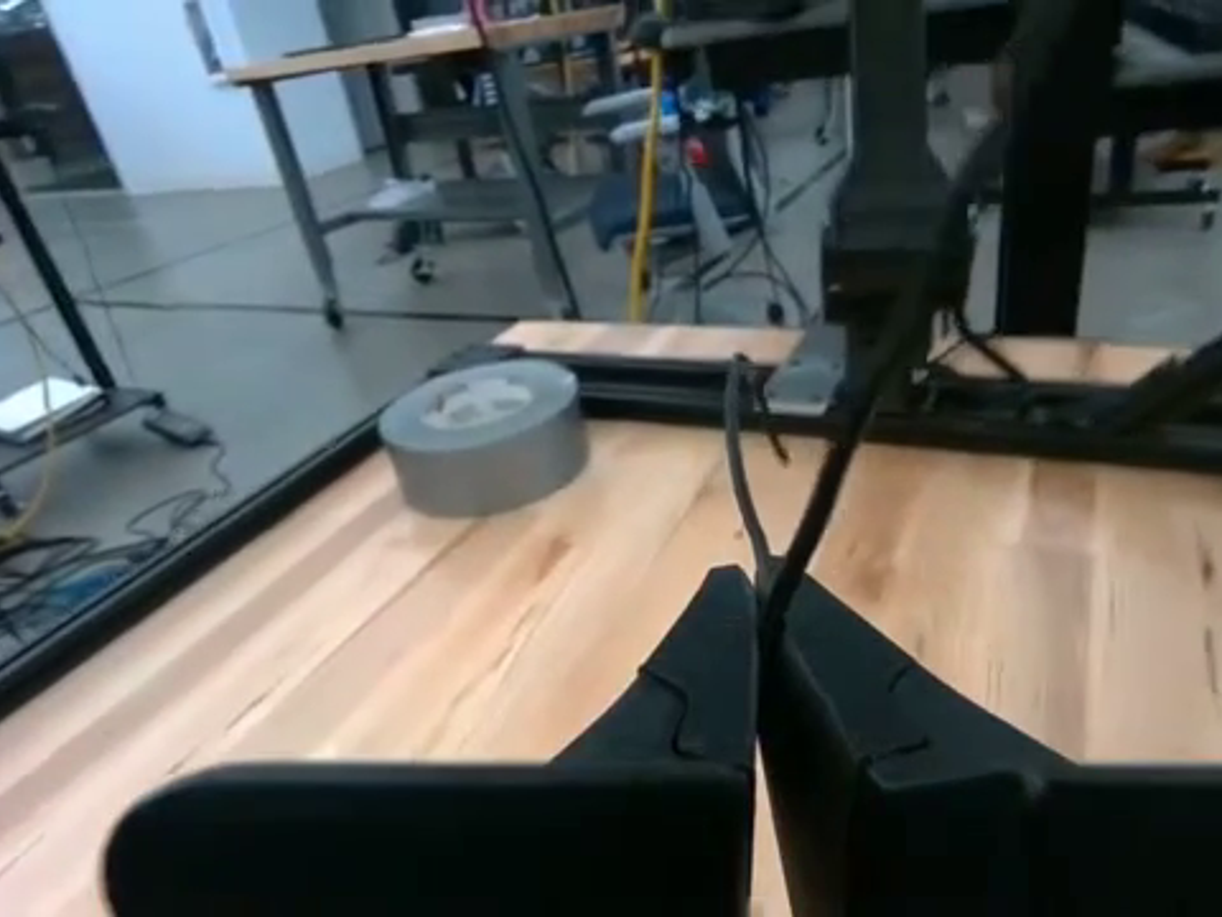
### Could you tell me the width of the tape roll? Tell me briefly.
Looks like 12.8 centimetres.

